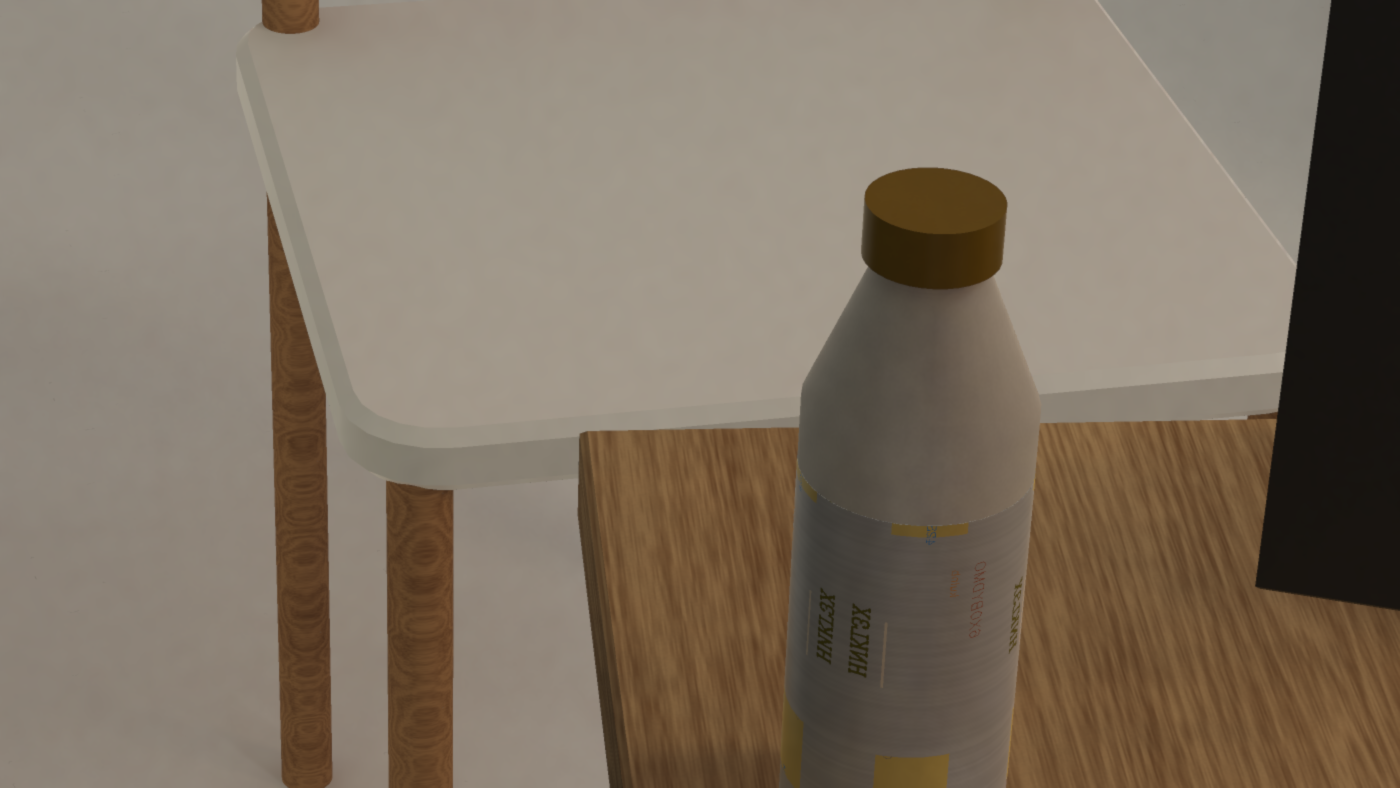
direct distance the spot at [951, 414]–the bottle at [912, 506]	0.02 meters
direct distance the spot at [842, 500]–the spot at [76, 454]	1.65 meters
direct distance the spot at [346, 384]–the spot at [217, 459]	0.83 meters
